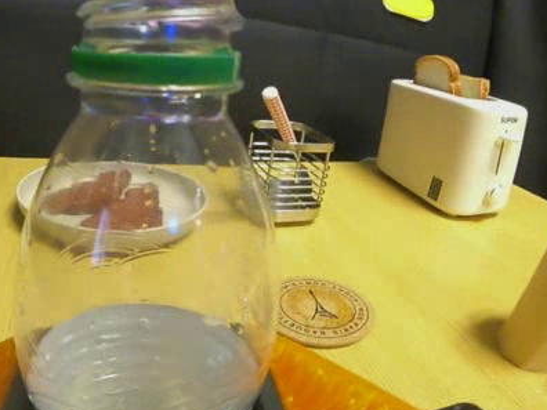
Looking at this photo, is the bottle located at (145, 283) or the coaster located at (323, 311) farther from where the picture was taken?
The coaster.
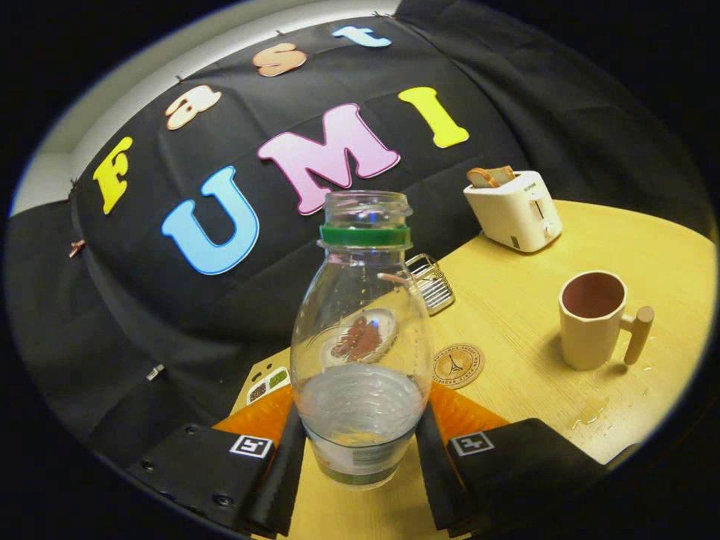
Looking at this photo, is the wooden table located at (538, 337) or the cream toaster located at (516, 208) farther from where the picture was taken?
The cream toaster.
